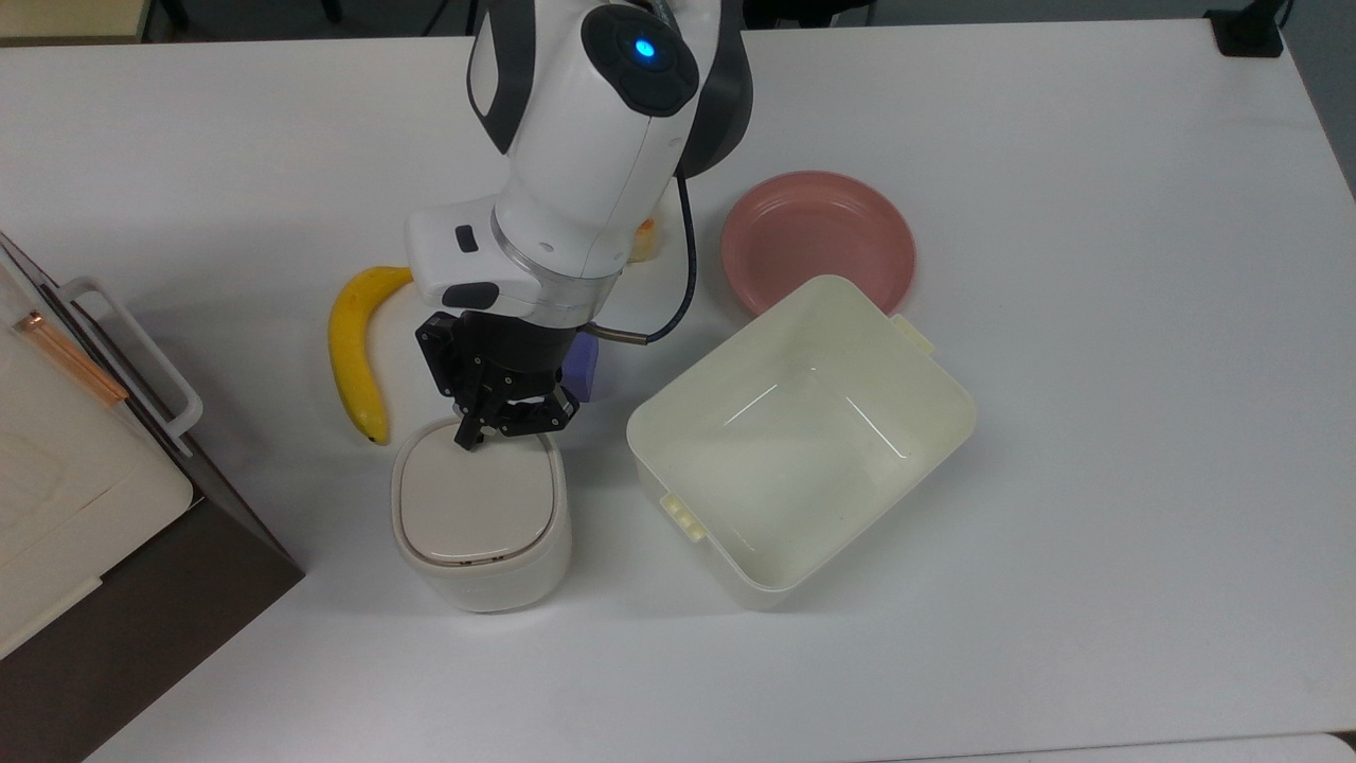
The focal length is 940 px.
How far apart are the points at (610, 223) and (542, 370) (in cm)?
14.5
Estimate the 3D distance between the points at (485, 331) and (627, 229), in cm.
12.8
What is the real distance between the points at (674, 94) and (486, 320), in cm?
19.9
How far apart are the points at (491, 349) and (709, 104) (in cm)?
20.9
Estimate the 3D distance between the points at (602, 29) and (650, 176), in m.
0.078
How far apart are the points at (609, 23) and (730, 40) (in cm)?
14.2
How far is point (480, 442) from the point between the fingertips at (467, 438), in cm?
1.9
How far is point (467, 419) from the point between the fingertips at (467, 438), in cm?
3.6
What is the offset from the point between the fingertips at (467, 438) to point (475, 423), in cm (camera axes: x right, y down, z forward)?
1.3, -1.3, -3.1
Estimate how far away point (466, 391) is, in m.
0.678
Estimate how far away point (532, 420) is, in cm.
67.7
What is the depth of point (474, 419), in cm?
71.4
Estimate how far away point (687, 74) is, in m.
0.496
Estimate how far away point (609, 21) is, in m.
0.487
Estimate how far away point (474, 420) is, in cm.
71.8
